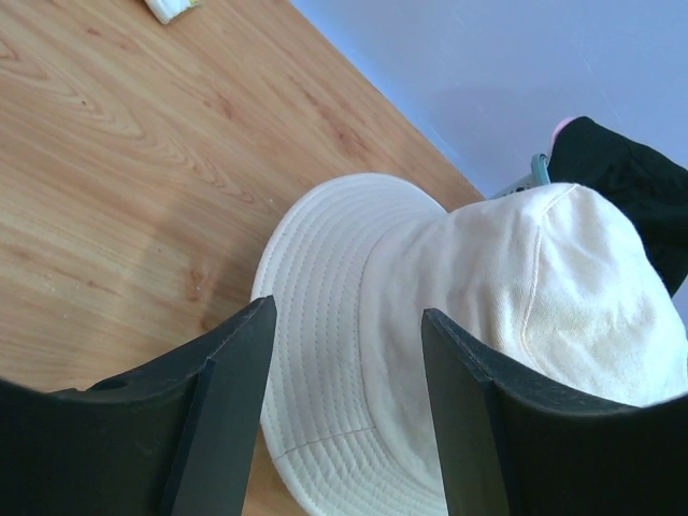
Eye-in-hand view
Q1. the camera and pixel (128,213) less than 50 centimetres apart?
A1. Yes

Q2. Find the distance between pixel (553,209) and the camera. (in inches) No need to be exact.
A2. 8 inches, roughly.

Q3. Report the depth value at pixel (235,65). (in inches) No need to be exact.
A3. Close to 17 inches.

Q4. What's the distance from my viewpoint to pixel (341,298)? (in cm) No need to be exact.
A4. Somewhere near 21 centimetres.

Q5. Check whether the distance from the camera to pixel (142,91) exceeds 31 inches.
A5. No

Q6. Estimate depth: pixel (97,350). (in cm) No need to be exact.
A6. Its depth is about 25 centimetres.

